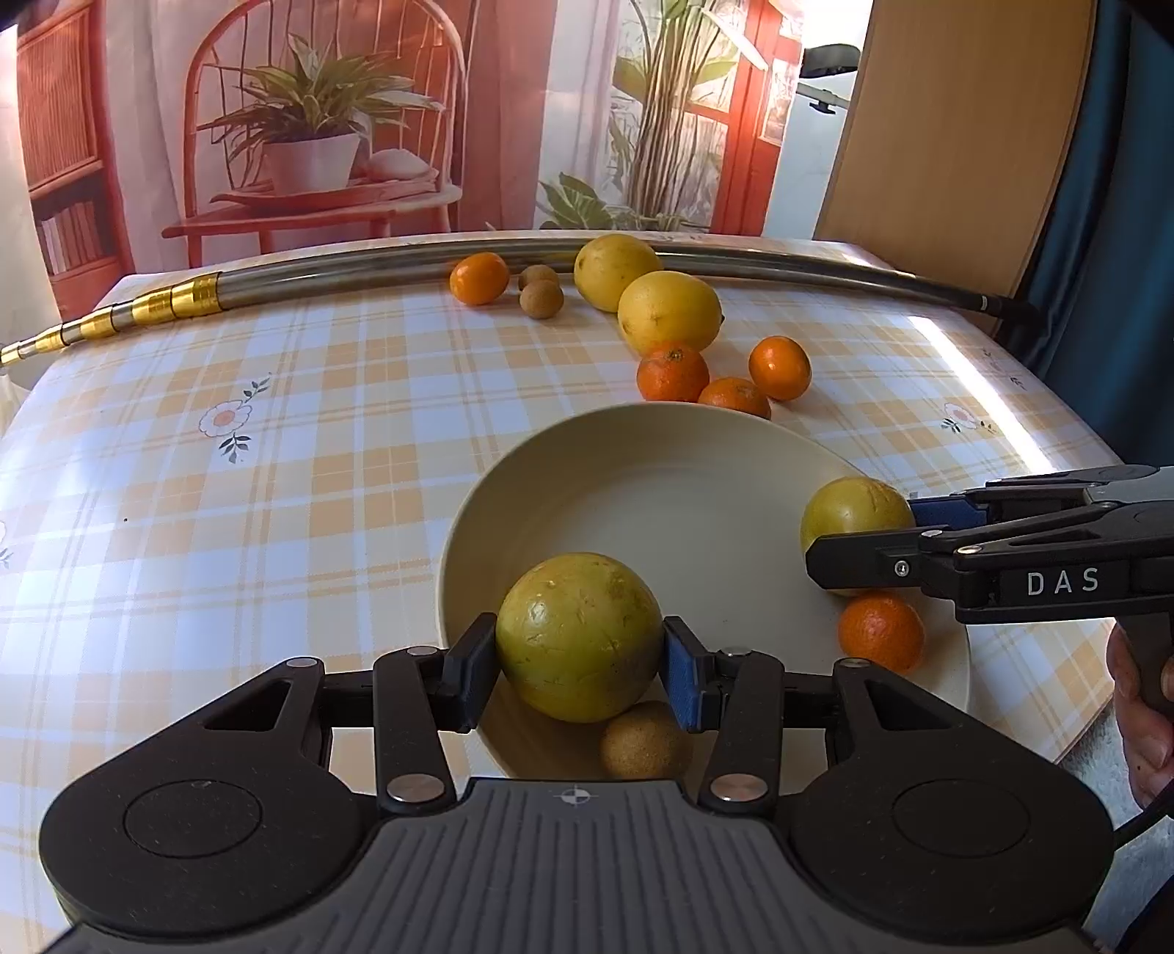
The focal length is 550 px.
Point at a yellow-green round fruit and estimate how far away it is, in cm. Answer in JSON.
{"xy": [580, 621], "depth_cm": 12.7}
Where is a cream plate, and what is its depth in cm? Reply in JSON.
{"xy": [695, 494], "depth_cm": 23.8}
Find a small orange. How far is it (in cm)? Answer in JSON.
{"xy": [882, 630], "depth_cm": 16.2}
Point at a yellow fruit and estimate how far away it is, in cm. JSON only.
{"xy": [666, 310], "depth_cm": 29.0}
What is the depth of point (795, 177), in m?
1.001
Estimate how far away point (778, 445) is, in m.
0.243
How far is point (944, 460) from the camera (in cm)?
29.3
